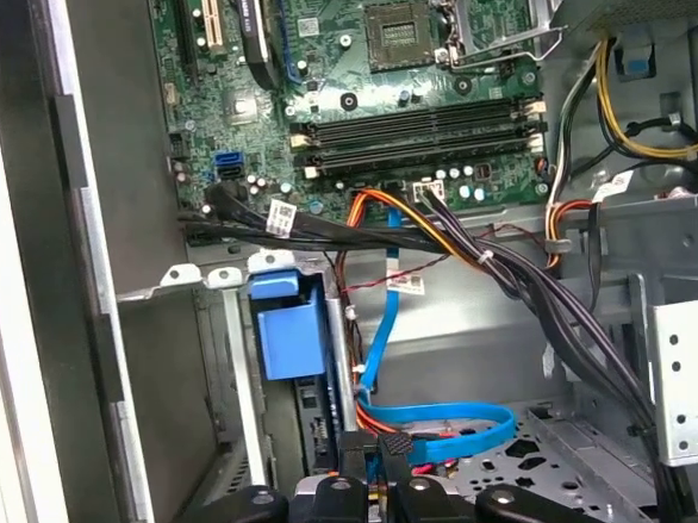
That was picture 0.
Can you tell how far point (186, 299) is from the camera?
It's 31.1cm away.

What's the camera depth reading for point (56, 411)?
Around 15.8cm.

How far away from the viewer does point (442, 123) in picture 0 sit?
About 30.6cm from the camera.

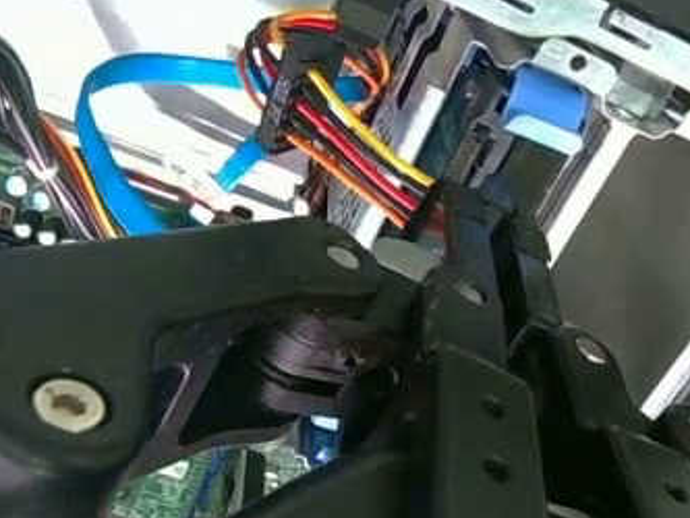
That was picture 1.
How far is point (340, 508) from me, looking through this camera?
Maybe 7.8cm.

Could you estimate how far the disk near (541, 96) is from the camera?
About 16.4cm.

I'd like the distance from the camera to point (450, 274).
12.4cm or so.

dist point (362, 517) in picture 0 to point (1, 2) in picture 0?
Straight line: 18.9cm.

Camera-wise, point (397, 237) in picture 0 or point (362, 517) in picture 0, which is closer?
Point (362, 517) in picture 0 is nearer the lens.

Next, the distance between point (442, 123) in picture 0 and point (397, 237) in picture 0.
It comes to 9.5cm.

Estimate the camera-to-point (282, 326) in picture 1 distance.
Maybe 10.7cm.

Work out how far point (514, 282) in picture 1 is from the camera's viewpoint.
It's 13.9cm away.

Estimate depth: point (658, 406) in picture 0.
Looks like 17.5cm.

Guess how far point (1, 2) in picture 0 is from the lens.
The depth is 15.3cm.

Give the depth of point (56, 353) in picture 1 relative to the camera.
7.5cm.

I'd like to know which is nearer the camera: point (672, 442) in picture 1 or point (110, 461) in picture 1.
Point (110, 461) in picture 1 is the nearer one.

